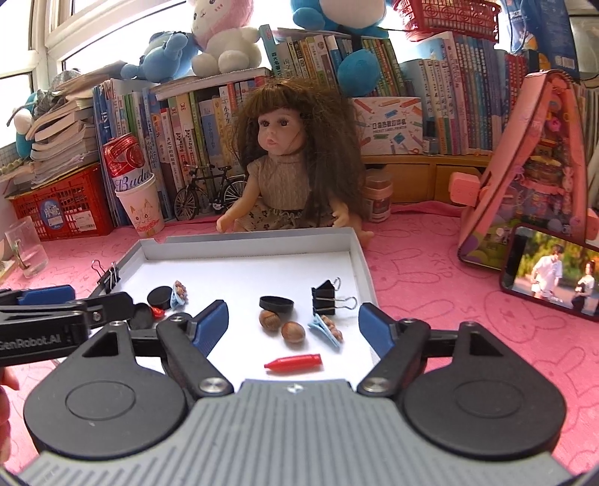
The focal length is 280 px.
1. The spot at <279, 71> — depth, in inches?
Roughly 16.2 inches.
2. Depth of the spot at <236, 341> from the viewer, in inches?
Estimated at 9.4 inches.
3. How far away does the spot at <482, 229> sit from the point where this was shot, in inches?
About 10.7 inches.
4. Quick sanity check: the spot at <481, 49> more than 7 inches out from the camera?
yes
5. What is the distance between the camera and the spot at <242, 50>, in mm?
Somewhere near 408 millimetres.
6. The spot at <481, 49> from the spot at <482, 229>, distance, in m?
~0.369 metres
